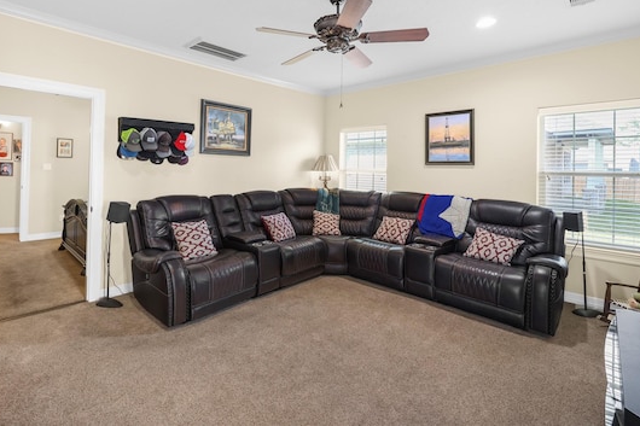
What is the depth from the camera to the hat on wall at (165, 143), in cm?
393.3
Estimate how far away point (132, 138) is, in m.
3.682
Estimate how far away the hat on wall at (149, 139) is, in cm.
375.6
